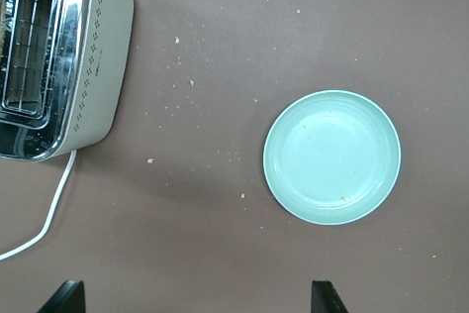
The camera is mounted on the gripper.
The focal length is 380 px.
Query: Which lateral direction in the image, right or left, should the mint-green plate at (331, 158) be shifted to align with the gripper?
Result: Left.
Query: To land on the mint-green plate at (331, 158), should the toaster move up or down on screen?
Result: Down.
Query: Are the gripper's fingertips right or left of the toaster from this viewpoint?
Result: Right.
